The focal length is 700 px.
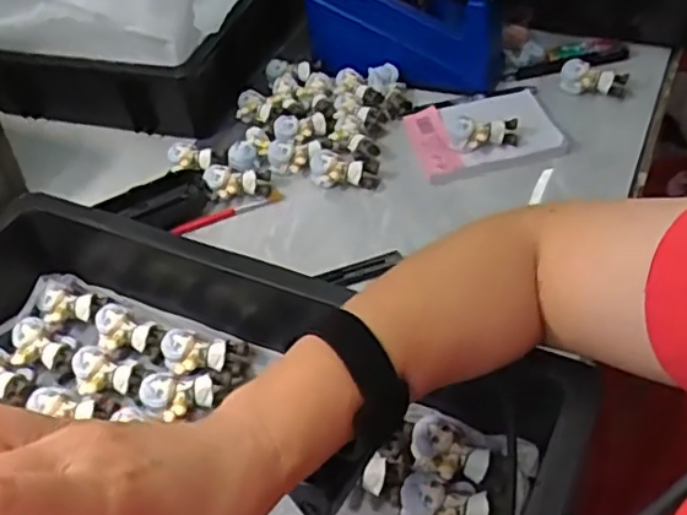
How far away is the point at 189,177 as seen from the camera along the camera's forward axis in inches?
24.81

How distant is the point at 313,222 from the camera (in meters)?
0.594

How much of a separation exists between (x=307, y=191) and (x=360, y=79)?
0.427 ft

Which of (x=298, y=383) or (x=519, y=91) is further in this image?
(x=519, y=91)

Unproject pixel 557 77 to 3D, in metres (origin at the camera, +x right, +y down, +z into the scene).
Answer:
(0.192, -0.161, 0.625)

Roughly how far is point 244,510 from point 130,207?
415 millimetres

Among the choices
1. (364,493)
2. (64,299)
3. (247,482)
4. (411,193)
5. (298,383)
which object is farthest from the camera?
(411,193)

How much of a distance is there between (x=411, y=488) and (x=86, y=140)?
1.632 ft

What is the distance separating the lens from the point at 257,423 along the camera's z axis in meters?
0.301

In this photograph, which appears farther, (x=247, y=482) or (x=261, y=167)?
(x=261, y=167)

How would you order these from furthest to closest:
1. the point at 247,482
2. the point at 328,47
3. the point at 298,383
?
the point at 328,47, the point at 298,383, the point at 247,482

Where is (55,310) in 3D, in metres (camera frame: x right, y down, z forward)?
(-0.222, 0.041, 0.539)

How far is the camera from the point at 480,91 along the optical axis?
25.38 inches

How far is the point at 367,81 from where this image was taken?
0.659m

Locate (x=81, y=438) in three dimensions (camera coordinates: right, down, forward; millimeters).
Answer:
(-96, 66, 254)

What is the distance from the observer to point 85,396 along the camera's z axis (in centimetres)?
48.5

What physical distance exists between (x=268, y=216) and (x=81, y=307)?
16.8 cm

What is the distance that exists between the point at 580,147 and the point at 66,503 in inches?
19.55

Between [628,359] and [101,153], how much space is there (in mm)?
539

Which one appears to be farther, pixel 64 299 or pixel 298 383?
pixel 64 299

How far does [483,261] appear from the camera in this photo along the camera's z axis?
341 millimetres

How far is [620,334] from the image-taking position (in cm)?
33.9

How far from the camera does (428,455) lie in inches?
16.93
